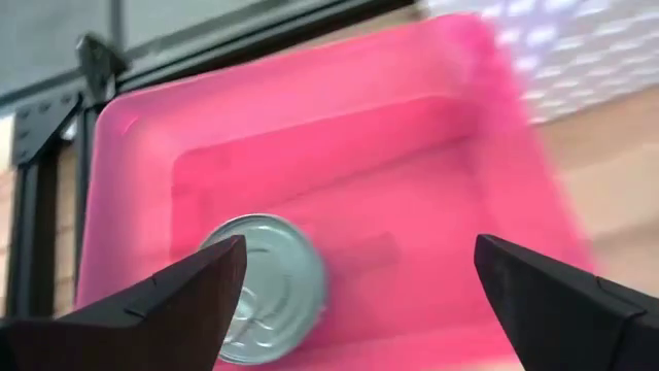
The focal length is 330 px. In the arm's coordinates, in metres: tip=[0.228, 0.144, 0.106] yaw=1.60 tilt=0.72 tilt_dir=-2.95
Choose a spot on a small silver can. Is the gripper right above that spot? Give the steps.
Small silver can: at (266, 289)
Going straight down, the gripper lands at: (374, 281)
Error right in the picture ~ -0.062 m
Error up in the picture ~ -0.006 m
Picture right, in the arm's axes = (cos(yaw), sin(yaw)) = (cos(1.60), sin(1.60)) = (-0.029, 1.000)
Picture up, in the arm's axes = (-sin(yaw), cos(yaw)) = (-1.000, -0.029)
Move = error right * picture right + error up * picture up = -0.062 * (-0.029, 1.000) + (-0.006) * (-1.000, -0.029) = (0.008, -0.062) m
New position = tip + move = (0.228, 0.144) + (0.008, -0.062) = (0.236, 0.082) m
Length of the move = sqrt(0.008**2 + (-0.062)**2) = 0.063 m
Lined up (within 0.02 m)? 0.063 >= 0.02, so no
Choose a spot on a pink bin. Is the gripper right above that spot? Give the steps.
Pink bin: at (432, 134)
Going straight down, the gripper lands at: (374, 281)
Error right in the picture ~ 0.049 m
Error up in the picture ~ 0.105 m
Picture right, in the arm's axes = (cos(yaw), sin(yaw)) = (cos(1.60), sin(1.60)) = (-0.029, 1.000)
Picture up, in the arm's axes = (-sin(yaw), cos(yaw)) = (-1.000, -0.029)
Move = error right * picture right + error up * picture up = 0.049 * (-0.029, 1.000) + 0.105 * (-1.000, -0.029) = (-0.106, 0.046) m
New position = tip + move = (0.228, 0.144) + (-0.106, 0.046) = (0.122, 0.190) m
Length of the move = sqrt((-0.106)**2 + 0.046**2) = 0.116 m
Lined up (within 0.02 m)? 0.116 >= 0.02, so no
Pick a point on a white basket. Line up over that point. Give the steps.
White basket: at (577, 41)
Going straight down, the gripper lands at: (374, 281)
Error right in the picture ~ 0.102 m
Error up in the picture ~ 0.096 m
Picture right, in the arm's axes = (cos(yaw), sin(yaw)) = (cos(1.60), sin(1.60)) = (-0.029, 1.000)
Picture up, in the arm's axes = (-sin(yaw), cos(yaw)) = (-1.000, -0.029)
Move = error right * picture right + error up * picture up = 0.102 * (-0.029, 1.000) + 0.096 * (-1.000, -0.029) = (-0.099, 0.099) m
New position = tip + move = (0.228, 0.144) + (-0.099, 0.099) = (0.129, 0.243) m
Length of the move = sqrt((-0.099)**2 + 0.099**2) = 0.140 m
Lined up already (within 0.02 m)? 0.140 >= 0.02, so no
